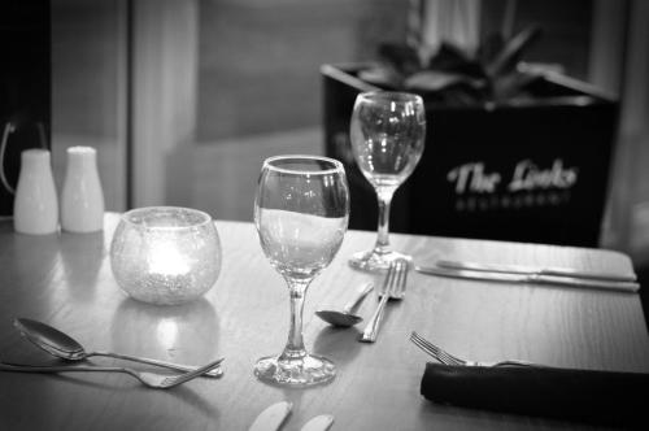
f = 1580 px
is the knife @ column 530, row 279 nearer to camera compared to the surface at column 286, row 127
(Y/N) Y
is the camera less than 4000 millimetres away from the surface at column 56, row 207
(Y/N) Y
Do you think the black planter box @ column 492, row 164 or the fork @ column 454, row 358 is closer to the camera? the fork
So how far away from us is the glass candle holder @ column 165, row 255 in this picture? 131.2 centimetres
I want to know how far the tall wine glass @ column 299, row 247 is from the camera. 114.4 centimetres
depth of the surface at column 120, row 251 131.3 centimetres
